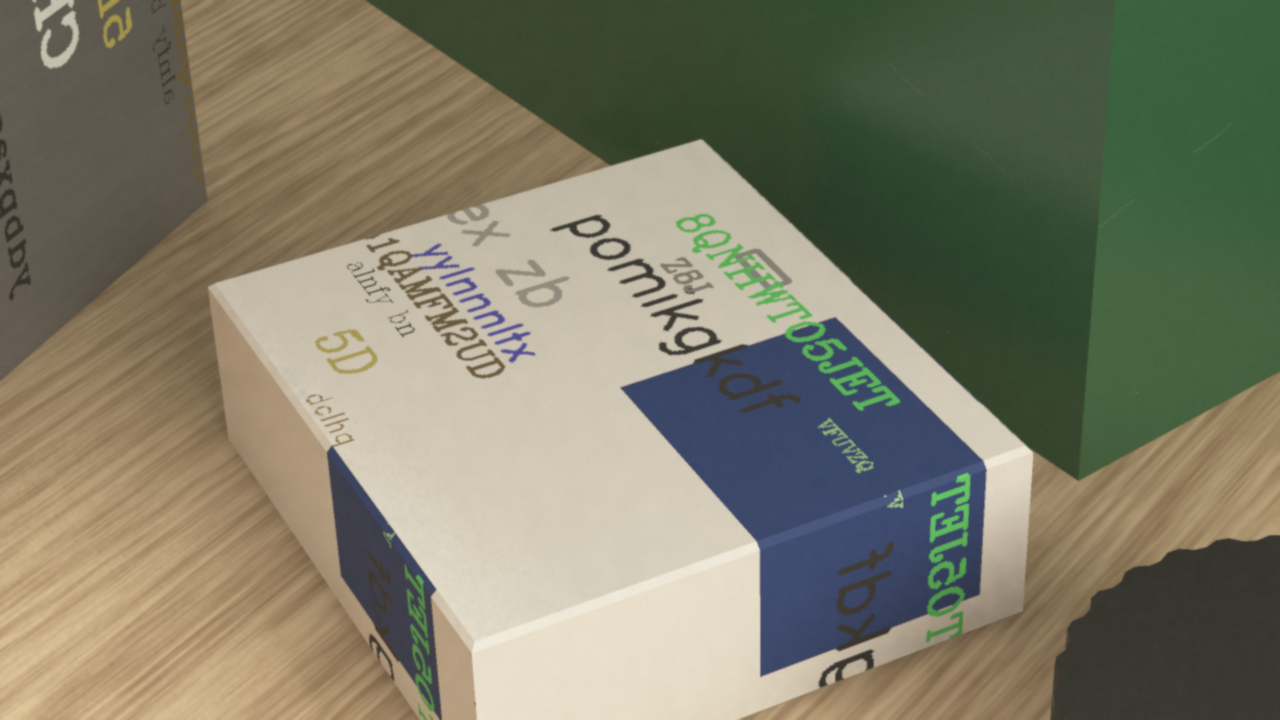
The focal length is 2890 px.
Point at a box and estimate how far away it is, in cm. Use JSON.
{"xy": [619, 453], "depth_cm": 35.6}
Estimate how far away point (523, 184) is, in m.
0.458
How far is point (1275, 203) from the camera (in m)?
0.391
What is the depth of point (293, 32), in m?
0.500
